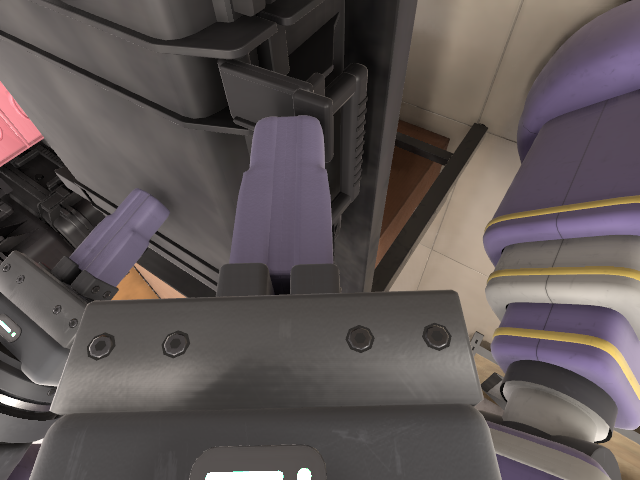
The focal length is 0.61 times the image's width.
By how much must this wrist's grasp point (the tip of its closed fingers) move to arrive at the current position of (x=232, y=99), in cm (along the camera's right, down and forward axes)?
(-2.2, -1.7, 1.5)

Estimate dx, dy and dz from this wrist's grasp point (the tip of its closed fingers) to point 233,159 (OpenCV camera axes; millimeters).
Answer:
(-29, -3, 51)

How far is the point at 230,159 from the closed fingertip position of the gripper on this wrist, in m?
0.06

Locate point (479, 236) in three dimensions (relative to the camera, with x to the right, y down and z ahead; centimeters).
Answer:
(55.2, -1.2, 136.9)

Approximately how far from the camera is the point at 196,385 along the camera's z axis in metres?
0.06

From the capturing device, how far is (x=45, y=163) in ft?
2.49

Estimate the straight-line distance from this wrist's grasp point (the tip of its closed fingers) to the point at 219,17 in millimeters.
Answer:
49

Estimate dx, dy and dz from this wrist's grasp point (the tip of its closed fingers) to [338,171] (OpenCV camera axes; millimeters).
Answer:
(23, -18, 166)

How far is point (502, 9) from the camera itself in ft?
2.76

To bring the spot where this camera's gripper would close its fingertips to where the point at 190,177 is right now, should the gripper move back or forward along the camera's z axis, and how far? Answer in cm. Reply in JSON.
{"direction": "forward", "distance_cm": 6.8}

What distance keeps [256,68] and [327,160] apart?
3.7 cm

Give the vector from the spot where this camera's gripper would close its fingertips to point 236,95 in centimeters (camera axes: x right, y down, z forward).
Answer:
(-2.0, -1.8, 1.2)

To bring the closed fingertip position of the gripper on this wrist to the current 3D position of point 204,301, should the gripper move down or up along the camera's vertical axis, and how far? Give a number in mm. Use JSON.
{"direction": "down", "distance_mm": 44}

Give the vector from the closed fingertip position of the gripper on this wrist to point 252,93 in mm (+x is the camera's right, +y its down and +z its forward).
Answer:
(-13, -17, 7)

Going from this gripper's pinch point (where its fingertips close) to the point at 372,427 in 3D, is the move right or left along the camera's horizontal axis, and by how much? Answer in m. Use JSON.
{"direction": "right", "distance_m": 0.017}

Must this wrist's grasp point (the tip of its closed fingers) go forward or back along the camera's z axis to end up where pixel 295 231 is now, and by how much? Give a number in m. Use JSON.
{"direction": "back", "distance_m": 0.033}

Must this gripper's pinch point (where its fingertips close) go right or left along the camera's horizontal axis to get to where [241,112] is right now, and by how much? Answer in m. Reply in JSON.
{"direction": "left", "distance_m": 0.019}

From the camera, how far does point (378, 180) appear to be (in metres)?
0.30

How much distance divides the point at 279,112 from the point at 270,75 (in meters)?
0.01

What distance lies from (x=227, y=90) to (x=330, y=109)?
0.143 ft
